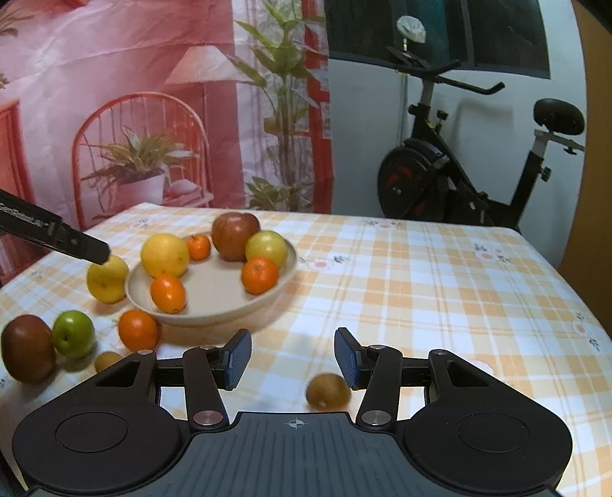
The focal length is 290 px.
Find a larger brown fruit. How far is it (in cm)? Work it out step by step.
Position in the image: (232, 228)
Opposite edges: (236, 212), (236, 261)
Apparent span = 261 - 212 = 49 px
Physical span ≈ 5.9 cm
Depth = focal length · physical span / apparent span = 290 · 5.9 / 49 = 34.9 cm
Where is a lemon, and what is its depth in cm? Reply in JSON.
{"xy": [107, 278], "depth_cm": 26.3}
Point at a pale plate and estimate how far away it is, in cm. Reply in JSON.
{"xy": [217, 297], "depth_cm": 28.8}
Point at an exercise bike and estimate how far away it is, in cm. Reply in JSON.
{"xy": [424, 183], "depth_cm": 115.4}
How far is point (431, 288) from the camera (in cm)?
28.3
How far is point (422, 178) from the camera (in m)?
1.159
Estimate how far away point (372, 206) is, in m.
1.625
